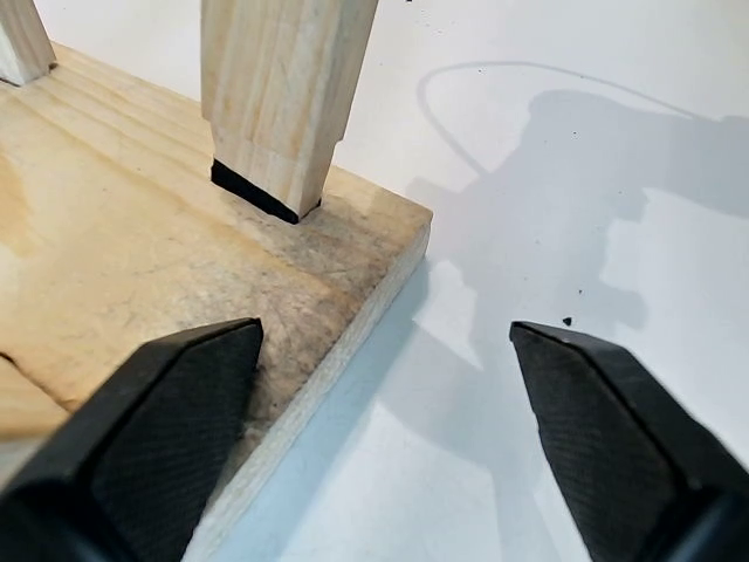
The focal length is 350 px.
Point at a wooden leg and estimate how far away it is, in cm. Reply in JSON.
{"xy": [282, 59], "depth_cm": 10.3}
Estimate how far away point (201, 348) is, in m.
0.07
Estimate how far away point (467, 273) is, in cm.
15.2
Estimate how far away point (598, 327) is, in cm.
14.2
